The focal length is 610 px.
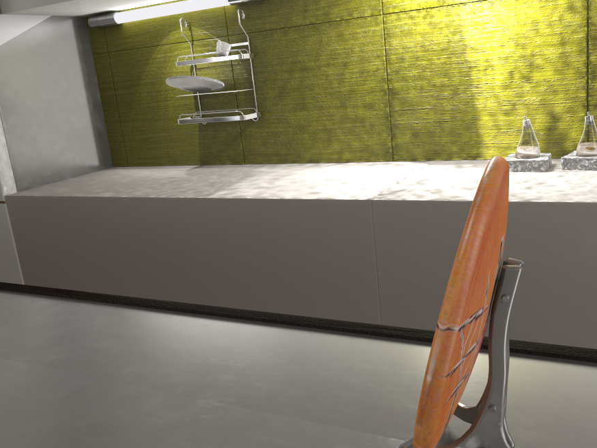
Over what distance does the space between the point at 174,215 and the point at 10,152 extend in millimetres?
700

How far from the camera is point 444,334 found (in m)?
0.29

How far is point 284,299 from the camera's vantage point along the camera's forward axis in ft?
4.97

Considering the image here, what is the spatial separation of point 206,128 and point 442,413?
1.84 meters

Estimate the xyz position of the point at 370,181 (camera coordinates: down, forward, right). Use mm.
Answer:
(-109, 1532, 182)

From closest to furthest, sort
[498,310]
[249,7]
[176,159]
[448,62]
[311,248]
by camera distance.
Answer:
[498,310]
[311,248]
[448,62]
[249,7]
[176,159]

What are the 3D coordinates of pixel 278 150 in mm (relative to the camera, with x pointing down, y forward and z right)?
(-237, 1949, -64)

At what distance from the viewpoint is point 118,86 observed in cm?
220

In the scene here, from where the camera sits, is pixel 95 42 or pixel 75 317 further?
pixel 95 42

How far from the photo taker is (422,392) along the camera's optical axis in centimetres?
30

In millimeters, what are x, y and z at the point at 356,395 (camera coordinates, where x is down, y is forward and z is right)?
(135, 480, 45)

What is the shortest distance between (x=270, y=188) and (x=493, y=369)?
4.08 ft

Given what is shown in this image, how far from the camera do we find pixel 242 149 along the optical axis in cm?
202

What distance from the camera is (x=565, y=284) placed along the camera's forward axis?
1.18 metres

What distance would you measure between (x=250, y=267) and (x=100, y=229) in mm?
507

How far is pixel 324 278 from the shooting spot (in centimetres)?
144

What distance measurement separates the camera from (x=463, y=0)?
1.56 meters

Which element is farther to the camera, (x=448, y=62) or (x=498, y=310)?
(x=448, y=62)

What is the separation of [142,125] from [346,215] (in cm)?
111

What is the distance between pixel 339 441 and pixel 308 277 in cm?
104

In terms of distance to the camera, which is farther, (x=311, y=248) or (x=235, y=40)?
(x=235, y=40)

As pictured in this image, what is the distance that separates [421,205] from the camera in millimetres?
1276

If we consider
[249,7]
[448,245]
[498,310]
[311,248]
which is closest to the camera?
[498,310]
